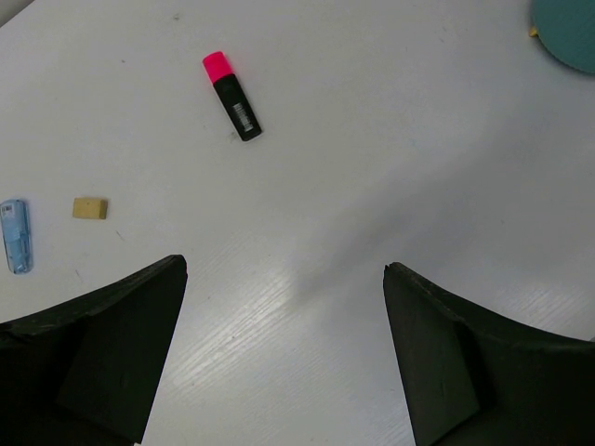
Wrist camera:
- How far must the jaws travel forward to reach the level of the pink-capped highlighter near (233, 96)? No need to be exact.
- 28 centimeters
- Compute the lateral displacement of the pink-capped highlighter near (233, 96) from the center of the fingertips. No need to be exact.
- left: 7 centimeters
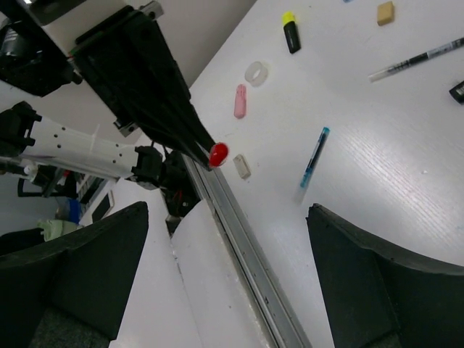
- How far must the jaws travel forward to reach the level of the metal rail near (240, 225)? No need to be exact.
- 20 centimeters
- Compute the lateral displacement of the grey eraser near (241, 166) from the center of the fingertips. No need to be exact.
- right: 1 centimeter
